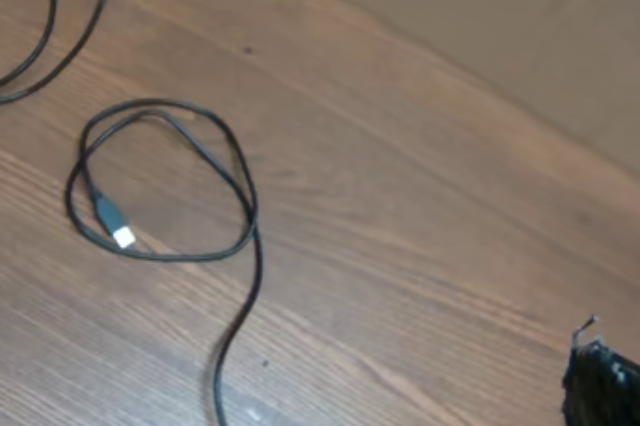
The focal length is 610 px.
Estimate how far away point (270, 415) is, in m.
0.433
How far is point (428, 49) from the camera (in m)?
0.699
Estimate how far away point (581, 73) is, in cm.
65.5
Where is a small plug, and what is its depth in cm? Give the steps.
Location: (108, 214)
Edge pixels: (97, 196), (130, 246)
Size in pixels = √((130 − 97)² + (246 − 196)²) = 60 px
Actual size ≈ 4.6 cm
Distance from the camera = focal length × actual size ÷ size in pixels = 610 × 4.6 ÷ 60 = 46.8 cm
